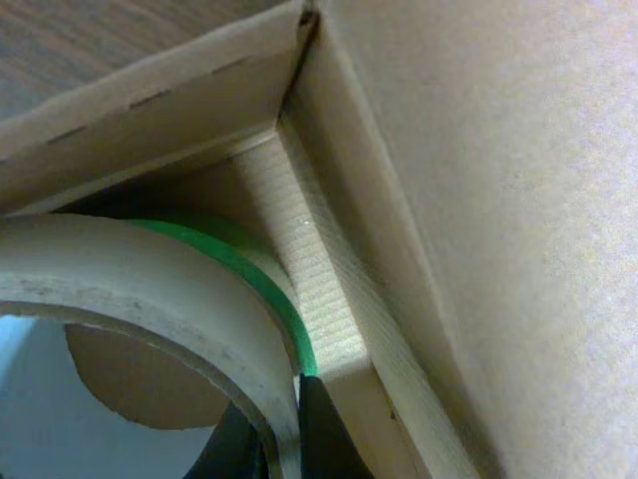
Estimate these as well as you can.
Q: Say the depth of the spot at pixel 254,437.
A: It's about 7.4 centimeters away.
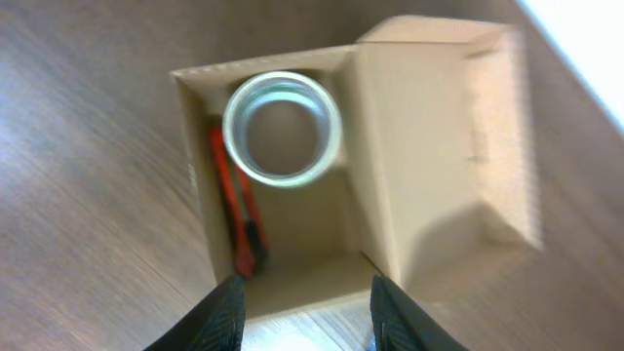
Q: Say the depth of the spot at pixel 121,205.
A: It's about 31.2 centimeters away.
